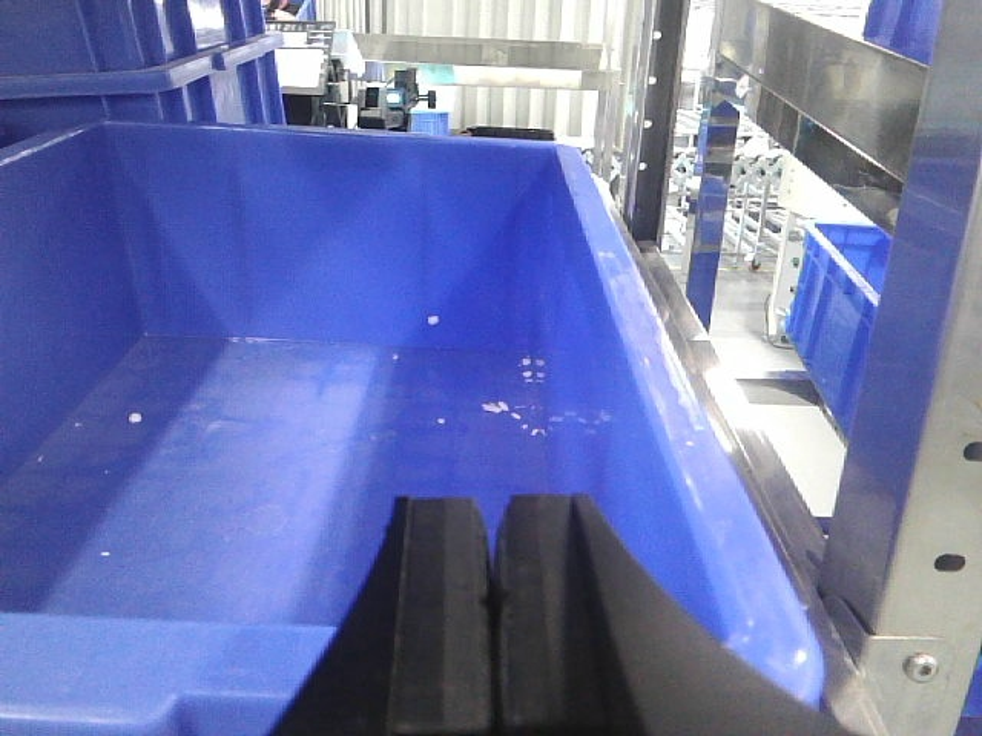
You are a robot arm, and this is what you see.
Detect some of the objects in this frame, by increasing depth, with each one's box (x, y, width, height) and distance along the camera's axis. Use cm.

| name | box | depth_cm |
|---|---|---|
| blue plastic bin | [0, 0, 284, 146] | 54.3 |
| blue plastic bin | [0, 123, 824, 613] | 57.6 |
| blue plastic bin | [787, 224, 103, 211] | 91.7 |

